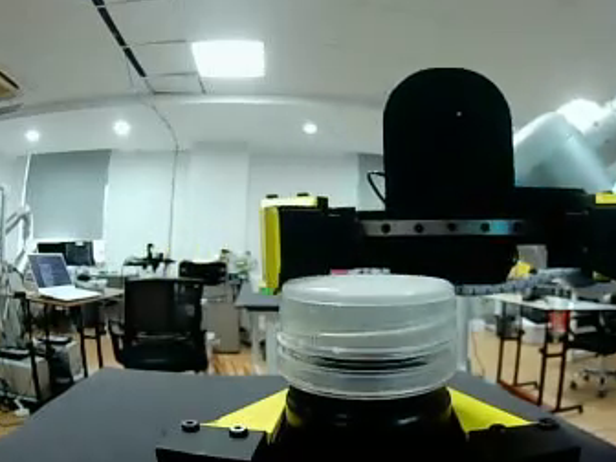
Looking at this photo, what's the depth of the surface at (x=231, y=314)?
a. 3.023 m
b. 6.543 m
a

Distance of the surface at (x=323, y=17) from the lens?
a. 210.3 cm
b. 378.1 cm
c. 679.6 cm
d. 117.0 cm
a

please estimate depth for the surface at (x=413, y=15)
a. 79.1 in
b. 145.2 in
a

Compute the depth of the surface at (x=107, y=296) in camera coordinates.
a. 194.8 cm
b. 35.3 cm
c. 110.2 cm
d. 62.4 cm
a

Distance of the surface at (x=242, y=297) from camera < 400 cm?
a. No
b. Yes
b

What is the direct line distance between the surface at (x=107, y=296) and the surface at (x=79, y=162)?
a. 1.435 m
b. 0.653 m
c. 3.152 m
c

